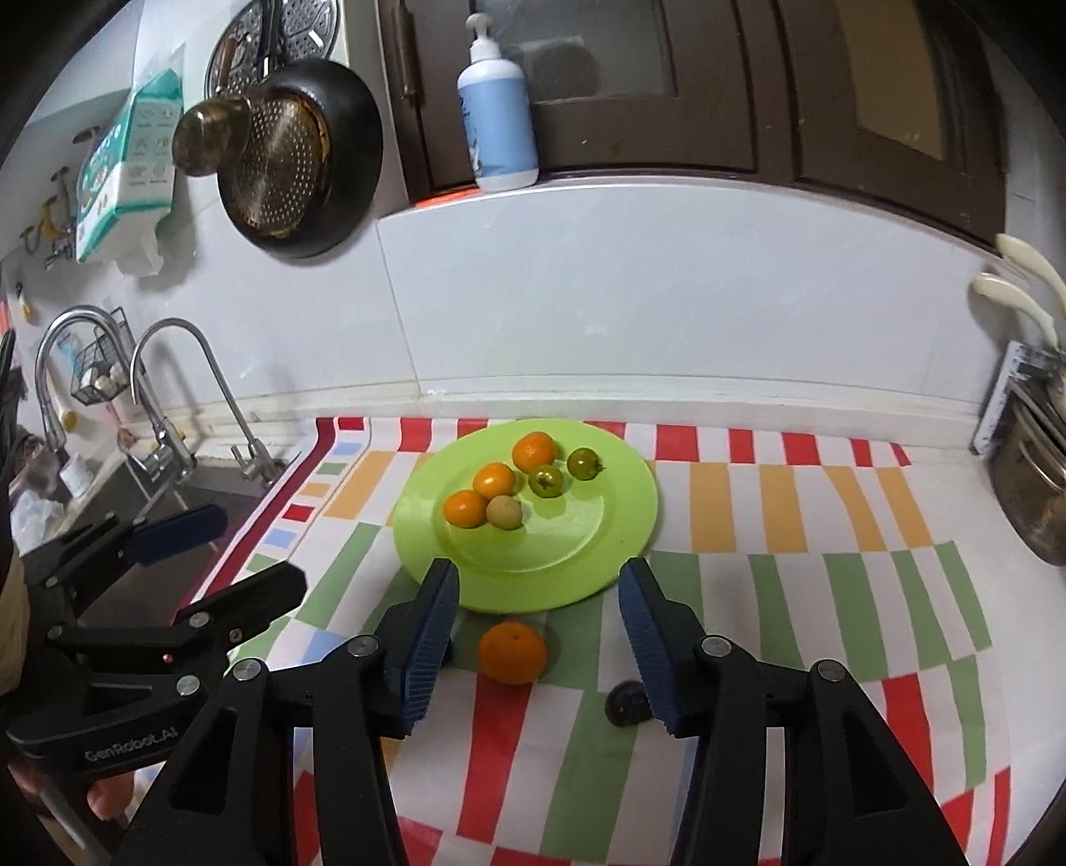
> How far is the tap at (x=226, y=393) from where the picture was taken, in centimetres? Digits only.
38.2
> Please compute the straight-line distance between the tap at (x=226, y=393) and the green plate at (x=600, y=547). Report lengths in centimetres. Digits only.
45.2
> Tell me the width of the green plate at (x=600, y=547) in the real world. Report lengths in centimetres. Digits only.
21.8
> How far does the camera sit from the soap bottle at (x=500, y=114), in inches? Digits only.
10.1
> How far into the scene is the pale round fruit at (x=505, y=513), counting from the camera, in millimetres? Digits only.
319
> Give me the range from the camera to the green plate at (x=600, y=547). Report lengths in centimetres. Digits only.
29.5
